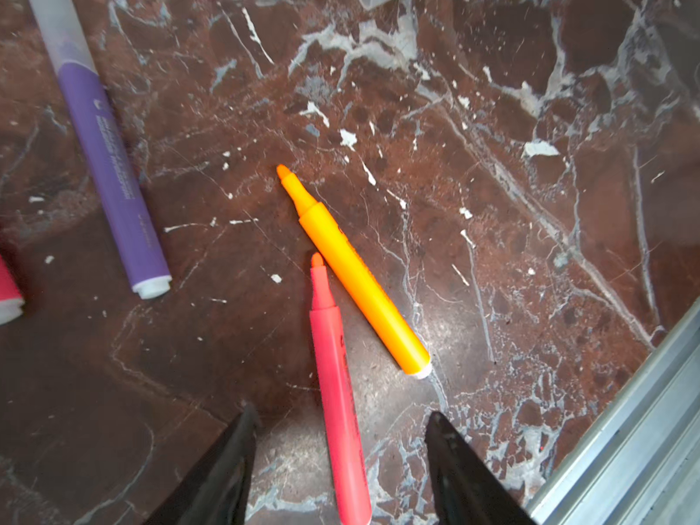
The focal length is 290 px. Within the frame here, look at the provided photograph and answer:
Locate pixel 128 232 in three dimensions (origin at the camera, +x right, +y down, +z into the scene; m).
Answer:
(-0.094, -0.012, 0.122)

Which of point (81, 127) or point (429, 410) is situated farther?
point (429, 410)

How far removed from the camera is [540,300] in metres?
0.188

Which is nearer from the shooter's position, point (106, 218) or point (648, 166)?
point (106, 218)

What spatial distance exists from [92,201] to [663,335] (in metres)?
0.352

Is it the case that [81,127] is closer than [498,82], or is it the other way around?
[81,127]

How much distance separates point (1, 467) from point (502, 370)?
0.782ft

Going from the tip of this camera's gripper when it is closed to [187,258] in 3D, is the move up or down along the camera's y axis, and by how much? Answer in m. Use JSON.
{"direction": "up", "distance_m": 0.052}

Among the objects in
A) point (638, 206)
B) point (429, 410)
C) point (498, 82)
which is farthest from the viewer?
point (638, 206)

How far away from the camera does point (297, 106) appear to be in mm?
160

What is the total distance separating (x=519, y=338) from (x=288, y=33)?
0.213 m

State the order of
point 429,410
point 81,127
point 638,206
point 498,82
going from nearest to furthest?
1. point 81,127
2. point 429,410
3. point 498,82
4. point 638,206

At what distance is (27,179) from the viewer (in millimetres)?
125

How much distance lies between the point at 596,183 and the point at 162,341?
0.924 ft

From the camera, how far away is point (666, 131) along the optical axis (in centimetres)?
23.4

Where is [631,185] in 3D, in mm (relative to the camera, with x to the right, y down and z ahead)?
(202, -52, 219)

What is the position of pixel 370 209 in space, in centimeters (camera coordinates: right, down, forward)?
(1.1, -2.8, 16.5)

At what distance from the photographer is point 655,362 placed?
8.14 inches

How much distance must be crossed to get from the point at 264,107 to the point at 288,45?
3.8 centimetres

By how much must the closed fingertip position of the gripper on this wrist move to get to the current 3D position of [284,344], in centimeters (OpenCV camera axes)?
(-3.0, -1.2, 5.0)

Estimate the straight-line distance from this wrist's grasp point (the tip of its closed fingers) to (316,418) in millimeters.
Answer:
57

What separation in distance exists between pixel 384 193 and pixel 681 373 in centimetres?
23.9

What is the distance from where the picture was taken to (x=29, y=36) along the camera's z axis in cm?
13.0

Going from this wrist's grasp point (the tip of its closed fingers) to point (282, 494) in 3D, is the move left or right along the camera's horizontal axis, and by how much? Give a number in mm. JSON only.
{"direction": "left", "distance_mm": 29}

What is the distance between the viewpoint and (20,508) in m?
0.114

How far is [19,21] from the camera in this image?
0.129 meters

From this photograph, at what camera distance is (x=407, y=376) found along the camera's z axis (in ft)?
0.528
